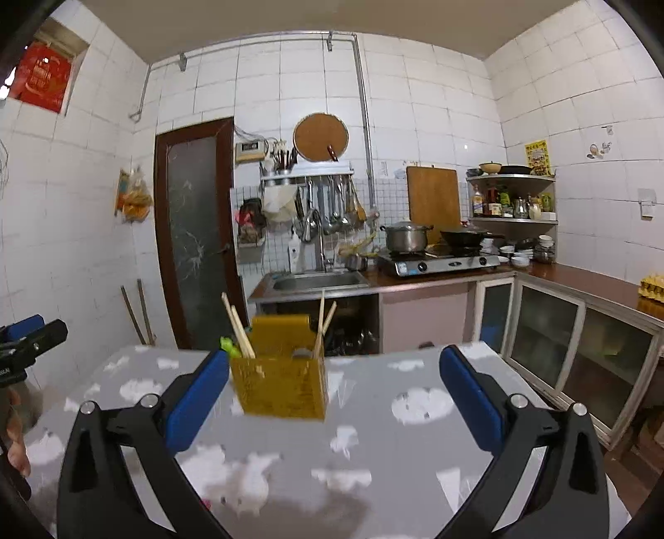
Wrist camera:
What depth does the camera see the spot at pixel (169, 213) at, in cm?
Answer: Estimated at 154 cm.
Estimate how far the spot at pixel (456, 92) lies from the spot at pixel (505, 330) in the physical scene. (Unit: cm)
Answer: 193 cm
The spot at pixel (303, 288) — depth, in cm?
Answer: That's 130 cm.
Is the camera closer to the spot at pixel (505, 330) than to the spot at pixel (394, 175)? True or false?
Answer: true
